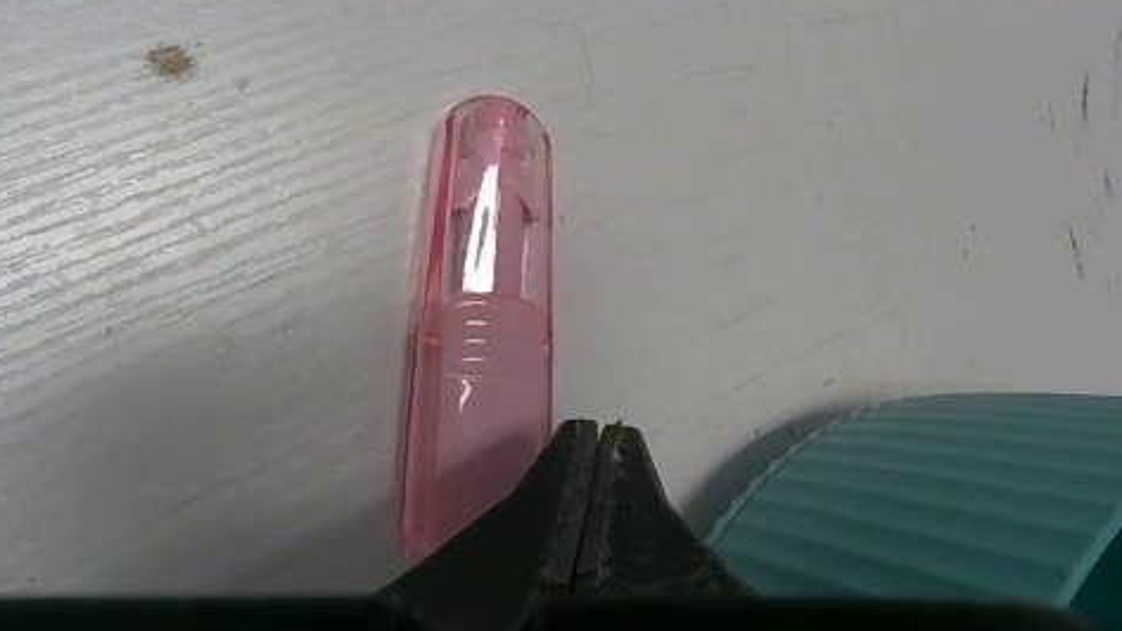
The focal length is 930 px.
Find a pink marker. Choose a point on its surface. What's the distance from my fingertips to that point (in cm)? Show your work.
Where the fingertips would meet: at (600, 443), depth ≈ 14.9 cm
Pink marker: at (480, 354), depth ≈ 17.0 cm
Forward = object depth - fingertip depth = 17.0 - 14.9 = 2.1 cm
Right of the fingertips ≈ -2.3 cm
Down from the fingertips ≈ -1.4 cm
Distance = √(forward² + right² + down²) = √(2.1² + (-2.3)² + (-1.4)²) = 3.4 cm
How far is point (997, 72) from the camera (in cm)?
24.6
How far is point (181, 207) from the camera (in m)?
0.15
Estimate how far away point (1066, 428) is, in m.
0.14
